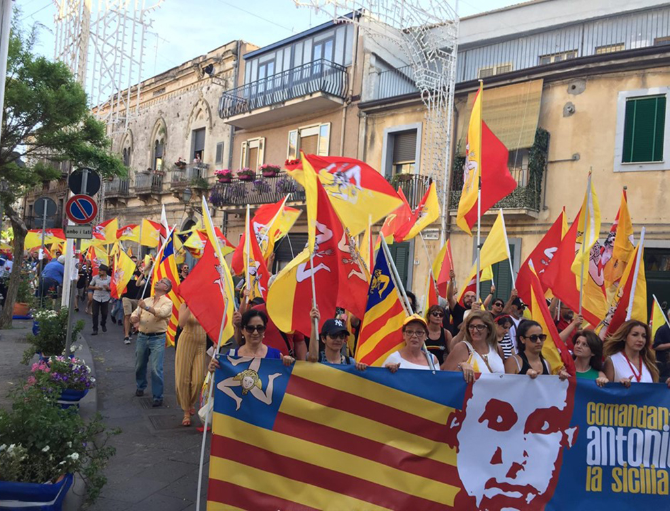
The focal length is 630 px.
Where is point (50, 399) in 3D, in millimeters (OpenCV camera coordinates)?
(-2086, 1054, 4621)

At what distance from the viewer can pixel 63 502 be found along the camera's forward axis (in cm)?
460

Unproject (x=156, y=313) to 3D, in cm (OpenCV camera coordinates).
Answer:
(-226, 73, 795)

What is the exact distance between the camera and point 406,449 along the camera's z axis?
4238 millimetres

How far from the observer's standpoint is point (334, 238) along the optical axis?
17.1ft

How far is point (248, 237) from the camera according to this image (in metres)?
6.87

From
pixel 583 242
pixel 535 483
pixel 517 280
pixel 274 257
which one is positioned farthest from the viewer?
pixel 274 257

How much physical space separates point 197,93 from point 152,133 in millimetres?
4376

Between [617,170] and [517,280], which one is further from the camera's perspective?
[617,170]

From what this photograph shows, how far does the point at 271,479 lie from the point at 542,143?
1329 cm

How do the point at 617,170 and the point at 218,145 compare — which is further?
the point at 218,145

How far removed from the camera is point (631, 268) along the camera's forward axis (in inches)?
234

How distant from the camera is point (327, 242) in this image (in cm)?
527

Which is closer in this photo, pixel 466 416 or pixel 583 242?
pixel 466 416

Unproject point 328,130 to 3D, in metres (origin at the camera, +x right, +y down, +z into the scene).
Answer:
(-0.21, -4.25, 21.48)

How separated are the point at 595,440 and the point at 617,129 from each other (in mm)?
11787

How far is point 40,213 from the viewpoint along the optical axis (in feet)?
43.2

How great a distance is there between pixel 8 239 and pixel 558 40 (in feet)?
147

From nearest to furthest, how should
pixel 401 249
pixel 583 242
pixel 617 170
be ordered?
pixel 583 242, pixel 617 170, pixel 401 249

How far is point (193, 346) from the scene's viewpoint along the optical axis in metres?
7.18

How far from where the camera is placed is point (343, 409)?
14.0 feet

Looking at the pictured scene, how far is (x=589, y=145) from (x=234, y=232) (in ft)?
46.9

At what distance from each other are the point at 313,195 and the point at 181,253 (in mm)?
10942
